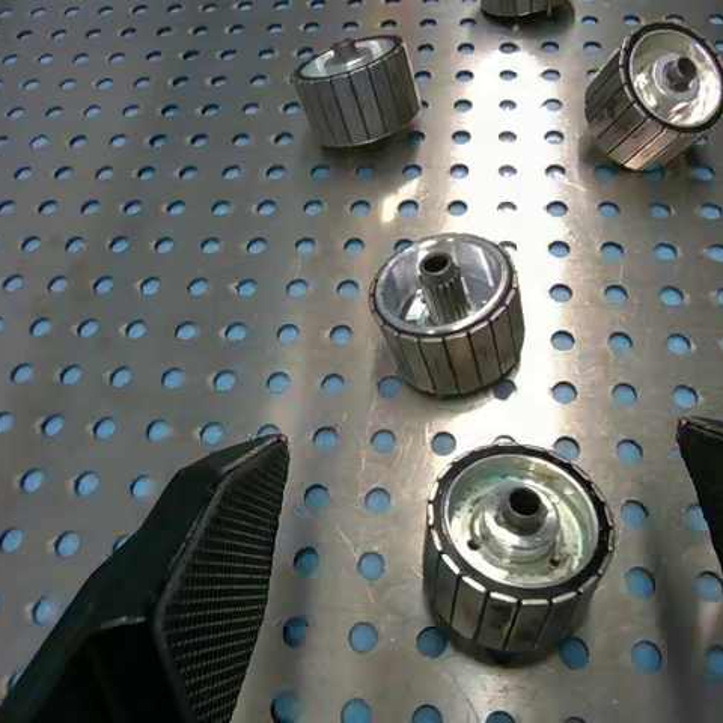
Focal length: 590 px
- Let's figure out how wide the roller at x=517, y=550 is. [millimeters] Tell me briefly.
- Best guess: 33 millimeters.
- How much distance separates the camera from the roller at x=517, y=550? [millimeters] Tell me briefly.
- I'd estimate 107 millimeters.
